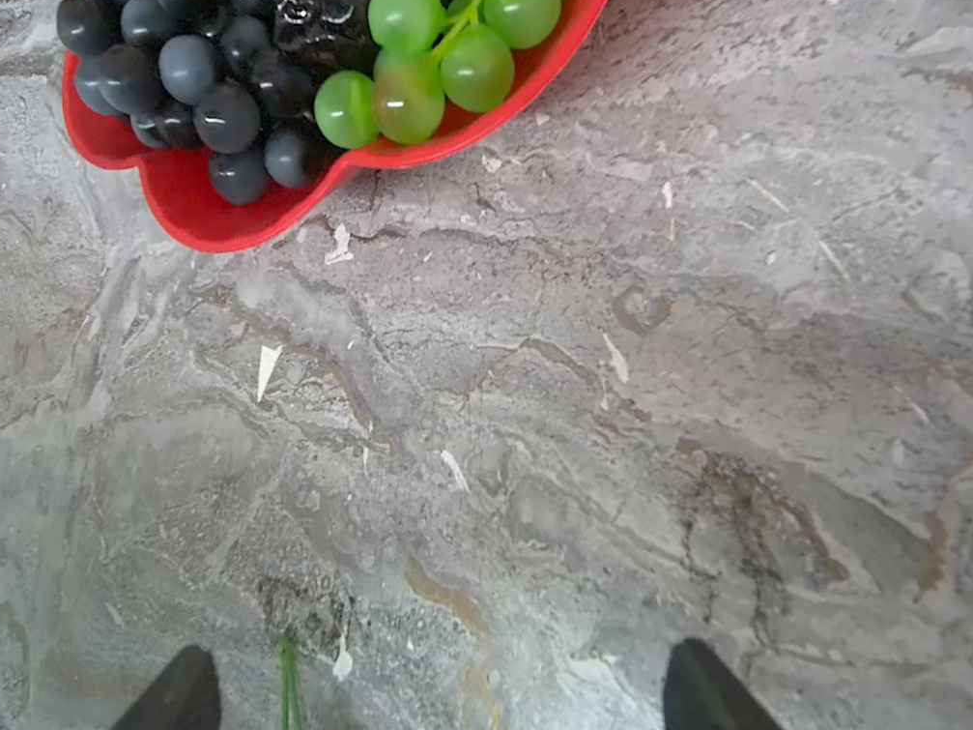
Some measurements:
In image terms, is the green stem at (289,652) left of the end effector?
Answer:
Yes.
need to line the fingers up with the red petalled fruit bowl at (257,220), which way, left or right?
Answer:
Left.
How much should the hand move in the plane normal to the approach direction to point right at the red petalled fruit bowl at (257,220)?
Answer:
4.8 cm to the left, then 2.6 cm up.
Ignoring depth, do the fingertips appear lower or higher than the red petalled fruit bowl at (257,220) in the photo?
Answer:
Lower.
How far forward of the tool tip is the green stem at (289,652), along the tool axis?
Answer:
7.3 cm.
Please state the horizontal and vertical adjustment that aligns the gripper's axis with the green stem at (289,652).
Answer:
4.3 cm to the left, then 9.1 cm down.
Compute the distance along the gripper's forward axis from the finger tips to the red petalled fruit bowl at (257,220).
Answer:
11.4 cm.
